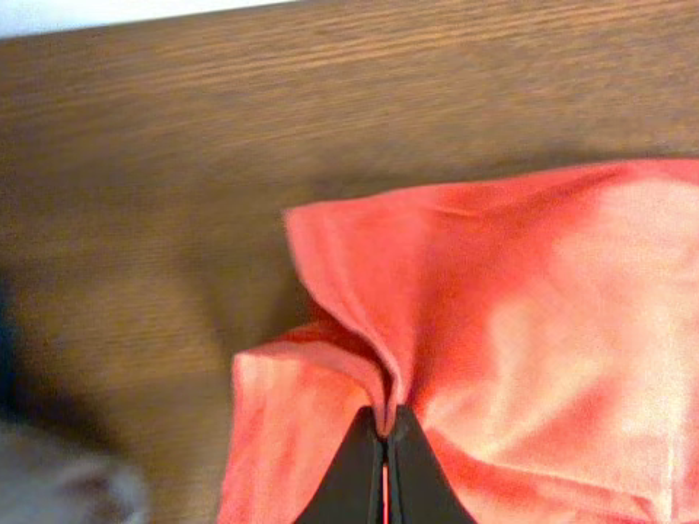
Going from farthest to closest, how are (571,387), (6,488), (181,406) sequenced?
(181,406)
(571,387)
(6,488)

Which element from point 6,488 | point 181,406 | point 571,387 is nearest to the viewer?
point 6,488

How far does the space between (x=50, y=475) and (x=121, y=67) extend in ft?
0.519

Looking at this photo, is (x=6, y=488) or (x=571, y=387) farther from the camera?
(x=571, y=387)

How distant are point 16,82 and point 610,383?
27.2 centimetres

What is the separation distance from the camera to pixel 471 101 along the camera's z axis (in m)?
0.199

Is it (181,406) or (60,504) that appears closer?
(60,504)

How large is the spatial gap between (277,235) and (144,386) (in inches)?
3.15

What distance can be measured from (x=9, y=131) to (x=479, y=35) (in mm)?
203

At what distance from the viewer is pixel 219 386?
0.635 feet

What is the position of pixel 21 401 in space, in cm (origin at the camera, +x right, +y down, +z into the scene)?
(-12.9, 5.5, 19.6)

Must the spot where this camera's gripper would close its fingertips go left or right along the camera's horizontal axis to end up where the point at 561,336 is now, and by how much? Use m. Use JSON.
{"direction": "right", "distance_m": 0.074}

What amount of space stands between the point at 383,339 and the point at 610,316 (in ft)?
0.294

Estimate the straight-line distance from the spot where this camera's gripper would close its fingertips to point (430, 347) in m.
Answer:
0.085

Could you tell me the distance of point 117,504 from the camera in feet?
0.547

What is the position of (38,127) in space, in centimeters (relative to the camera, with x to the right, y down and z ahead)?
(-12.9, -5.6, 20.8)

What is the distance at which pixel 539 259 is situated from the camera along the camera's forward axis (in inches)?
7.05

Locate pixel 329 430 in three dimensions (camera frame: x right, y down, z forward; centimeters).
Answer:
(-0.7, 6.2, 17.4)

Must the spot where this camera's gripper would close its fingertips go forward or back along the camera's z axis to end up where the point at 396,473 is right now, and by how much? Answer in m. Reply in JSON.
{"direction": "back", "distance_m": 0.029}

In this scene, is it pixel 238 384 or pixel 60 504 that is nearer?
pixel 60 504

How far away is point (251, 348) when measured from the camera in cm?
19.4

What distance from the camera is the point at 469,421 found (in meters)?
0.171

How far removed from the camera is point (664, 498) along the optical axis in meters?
0.167

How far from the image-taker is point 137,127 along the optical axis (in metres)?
0.205

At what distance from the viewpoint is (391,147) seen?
19.9cm

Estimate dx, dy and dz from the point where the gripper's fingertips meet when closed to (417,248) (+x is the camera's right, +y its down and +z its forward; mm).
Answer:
(20, -39, 92)
